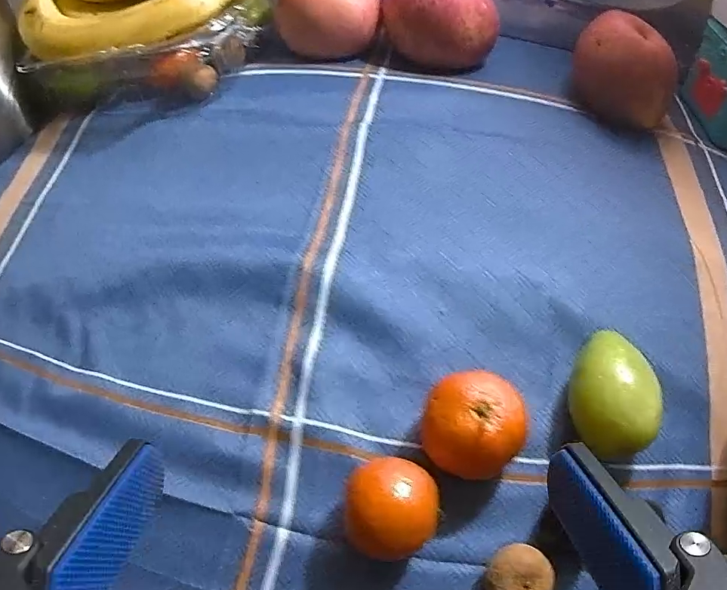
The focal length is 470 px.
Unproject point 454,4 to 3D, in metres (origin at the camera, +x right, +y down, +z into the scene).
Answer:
(0.057, -0.181, 0.244)

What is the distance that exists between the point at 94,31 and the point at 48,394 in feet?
0.742

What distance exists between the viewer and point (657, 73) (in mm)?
219

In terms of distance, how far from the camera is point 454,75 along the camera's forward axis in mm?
281

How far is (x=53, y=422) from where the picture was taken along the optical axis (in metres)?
0.174

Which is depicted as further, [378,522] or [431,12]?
[431,12]

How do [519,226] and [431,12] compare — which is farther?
[431,12]

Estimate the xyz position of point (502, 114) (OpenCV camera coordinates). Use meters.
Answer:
(0.086, -0.111, 0.260)

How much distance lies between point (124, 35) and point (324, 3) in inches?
5.08

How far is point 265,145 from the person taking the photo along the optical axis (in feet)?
0.822

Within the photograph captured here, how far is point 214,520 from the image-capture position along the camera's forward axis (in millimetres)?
157

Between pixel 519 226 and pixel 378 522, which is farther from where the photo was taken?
pixel 519 226

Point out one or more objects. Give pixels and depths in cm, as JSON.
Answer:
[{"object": "green fruit", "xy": [615, 393], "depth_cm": 14.9}, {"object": "small brown fruit", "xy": [520, 579], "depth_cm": 13.0}, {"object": "blue tablecloth", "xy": [192, 244], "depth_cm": 21.8}]

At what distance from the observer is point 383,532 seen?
0.435 ft

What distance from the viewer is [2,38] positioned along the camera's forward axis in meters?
0.225

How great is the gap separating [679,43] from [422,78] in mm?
230

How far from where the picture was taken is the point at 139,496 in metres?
0.092

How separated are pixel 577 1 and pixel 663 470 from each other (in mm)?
323
